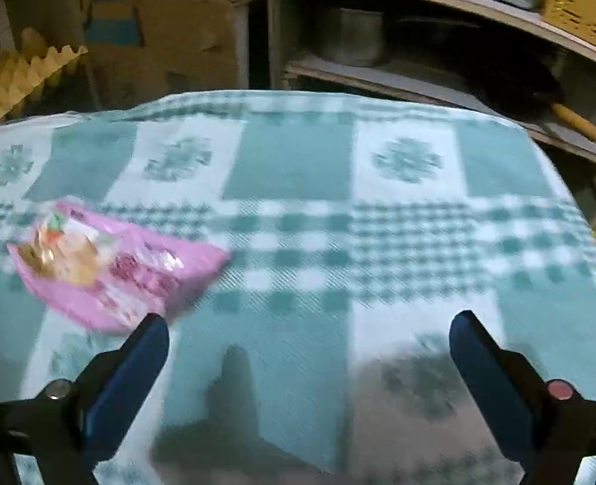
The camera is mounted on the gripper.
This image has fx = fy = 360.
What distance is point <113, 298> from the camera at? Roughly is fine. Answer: 6 inches
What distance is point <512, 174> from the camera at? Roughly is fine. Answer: 9 inches
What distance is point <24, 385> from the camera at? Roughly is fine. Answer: 5 inches
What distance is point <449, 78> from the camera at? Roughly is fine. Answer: 25 inches
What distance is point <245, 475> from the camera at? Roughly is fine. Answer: 5 inches
